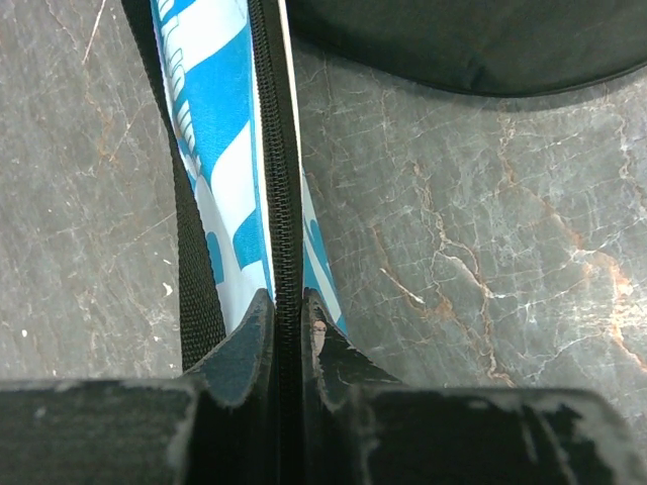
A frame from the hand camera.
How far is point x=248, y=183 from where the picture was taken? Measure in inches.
6.8 inches
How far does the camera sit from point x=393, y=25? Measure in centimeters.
24.3 centimeters
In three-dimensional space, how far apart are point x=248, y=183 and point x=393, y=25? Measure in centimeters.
13.7 centimeters
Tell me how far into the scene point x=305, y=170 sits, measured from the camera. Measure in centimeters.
29.6 centimeters
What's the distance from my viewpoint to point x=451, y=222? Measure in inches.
10.4 inches
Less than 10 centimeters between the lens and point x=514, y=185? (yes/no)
no
